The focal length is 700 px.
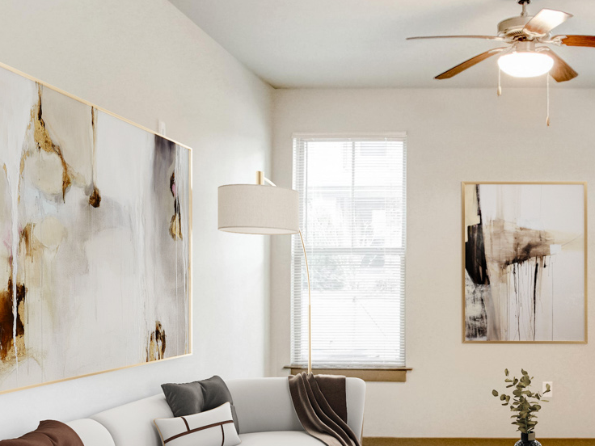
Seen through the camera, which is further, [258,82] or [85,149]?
[258,82]

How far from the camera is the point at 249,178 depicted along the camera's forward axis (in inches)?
216

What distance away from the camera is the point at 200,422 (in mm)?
3586

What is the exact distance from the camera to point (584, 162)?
524 cm

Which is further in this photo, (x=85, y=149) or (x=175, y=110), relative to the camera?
(x=175, y=110)

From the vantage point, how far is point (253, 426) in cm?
414

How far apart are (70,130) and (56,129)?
0.30 feet

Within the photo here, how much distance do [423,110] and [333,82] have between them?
0.71 meters

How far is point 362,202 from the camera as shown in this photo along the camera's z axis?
5.73 m

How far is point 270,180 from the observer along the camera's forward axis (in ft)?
19.4

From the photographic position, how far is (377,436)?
17.9 feet

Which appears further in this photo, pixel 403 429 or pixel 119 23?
pixel 403 429

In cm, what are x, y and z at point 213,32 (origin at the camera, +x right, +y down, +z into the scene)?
(-44, -116, 491)

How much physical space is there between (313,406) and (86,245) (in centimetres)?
144

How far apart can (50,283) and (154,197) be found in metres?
0.95

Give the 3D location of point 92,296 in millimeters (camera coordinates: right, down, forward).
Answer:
(-867, 355, 3561)

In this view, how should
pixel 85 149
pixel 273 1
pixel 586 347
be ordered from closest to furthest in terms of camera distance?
pixel 85 149 < pixel 273 1 < pixel 586 347

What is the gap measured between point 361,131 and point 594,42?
2.68 metres

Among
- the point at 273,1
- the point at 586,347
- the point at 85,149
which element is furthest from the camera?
the point at 586,347

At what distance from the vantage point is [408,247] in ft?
18.2

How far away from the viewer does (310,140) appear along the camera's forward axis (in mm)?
5945

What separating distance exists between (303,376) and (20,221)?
172cm

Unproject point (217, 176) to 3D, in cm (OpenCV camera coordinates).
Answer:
(-45, -28, 496)
